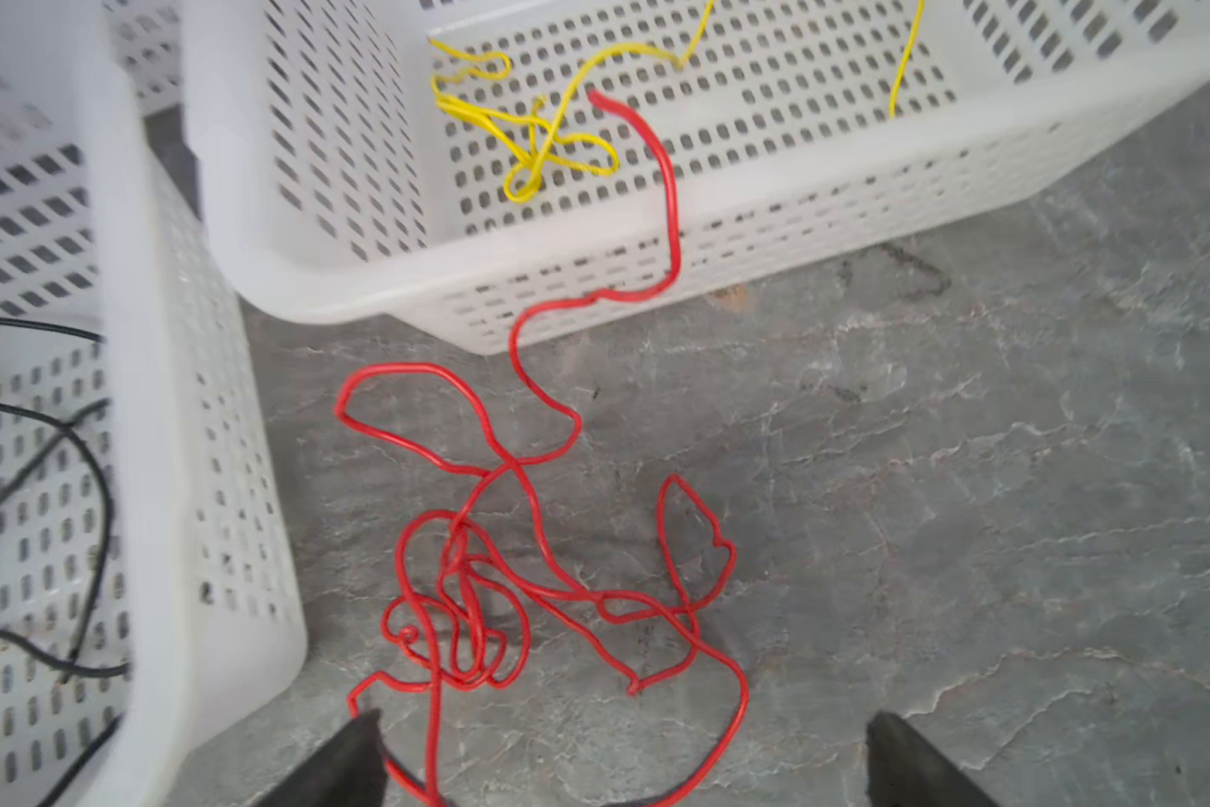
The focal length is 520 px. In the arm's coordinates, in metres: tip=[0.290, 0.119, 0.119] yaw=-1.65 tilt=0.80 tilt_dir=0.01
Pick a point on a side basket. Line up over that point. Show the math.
Side basket: pixel (31, 217)
Going straight down, the gripper lands at: (645, 689)
Offset right in the picture ~ -0.249 m
Offset up in the picture ~ 0.172 m
Picture right, in the arm's axes = (cos(yaw), sin(yaw)) = (cos(-1.65), sin(-1.65)) = (-0.079, -0.997)
Picture up, in the arm's axes = (-sin(yaw), cos(yaw)) = (0.997, -0.079)
Move = offset right * picture right + offset up * picture up = -0.249 * (-0.079, -0.997) + 0.172 * (0.997, -0.079) = (0.191, 0.235) m
Goal = tip + move = (0.290, 0.119) + (0.191, 0.235) = (0.481, 0.354) m
Distance to move = sqrt(0.191**2 + 0.235**2) = 0.303 m
Lined up before moving (within 0.02 m)? 0.303 >= 0.02, so no
